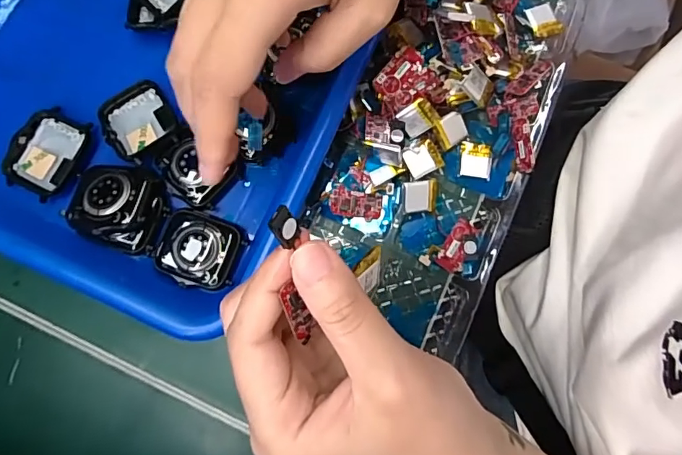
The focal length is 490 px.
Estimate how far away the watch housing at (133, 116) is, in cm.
27.3
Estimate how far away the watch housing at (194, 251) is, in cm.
25.9
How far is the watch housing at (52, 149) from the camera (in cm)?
27.0
